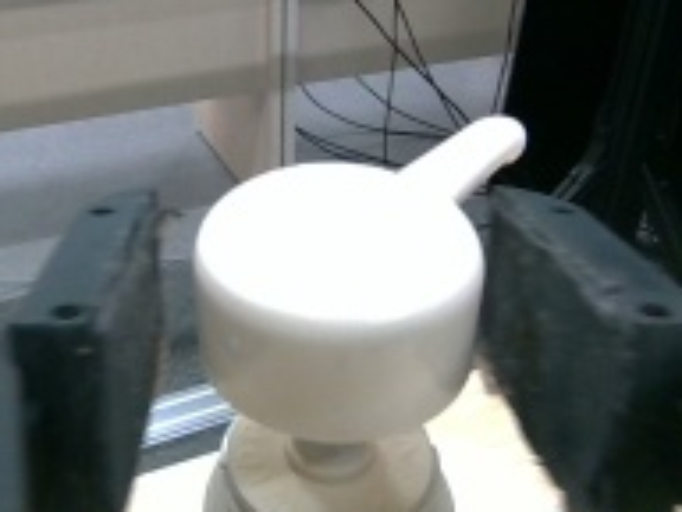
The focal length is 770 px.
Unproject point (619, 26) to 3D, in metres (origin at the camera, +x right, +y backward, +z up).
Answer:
(0.462, -1.310, 0.384)

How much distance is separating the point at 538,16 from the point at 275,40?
0.515m

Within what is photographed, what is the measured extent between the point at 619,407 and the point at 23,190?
1947 millimetres

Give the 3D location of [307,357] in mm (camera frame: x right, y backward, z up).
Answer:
(-3, -69, -9)

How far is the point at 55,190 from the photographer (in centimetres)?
184.4

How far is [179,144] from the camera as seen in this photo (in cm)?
207.8

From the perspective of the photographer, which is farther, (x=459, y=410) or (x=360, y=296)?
(x=459, y=410)

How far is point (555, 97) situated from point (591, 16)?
0.157 meters

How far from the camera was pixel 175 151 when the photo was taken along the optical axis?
80.25 inches

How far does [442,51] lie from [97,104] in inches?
30.79

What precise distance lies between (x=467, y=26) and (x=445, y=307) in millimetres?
1770

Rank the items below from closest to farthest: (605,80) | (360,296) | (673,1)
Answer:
(360,296) < (673,1) < (605,80)

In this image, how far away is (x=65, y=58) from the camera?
4.424ft

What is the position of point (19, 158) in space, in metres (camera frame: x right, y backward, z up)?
(-0.854, -1.960, 0.258)

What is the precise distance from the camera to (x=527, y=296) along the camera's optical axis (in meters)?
0.091

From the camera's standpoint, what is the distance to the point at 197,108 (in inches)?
83.76

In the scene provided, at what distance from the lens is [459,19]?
1.720 meters

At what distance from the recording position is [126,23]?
4.489 feet

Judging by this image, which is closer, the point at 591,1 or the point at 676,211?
the point at 591,1

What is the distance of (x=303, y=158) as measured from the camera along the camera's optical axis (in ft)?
6.434

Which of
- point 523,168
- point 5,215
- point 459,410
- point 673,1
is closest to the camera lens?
point 459,410

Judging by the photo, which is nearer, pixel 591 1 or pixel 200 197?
pixel 591 1

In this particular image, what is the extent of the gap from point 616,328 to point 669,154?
1458 millimetres
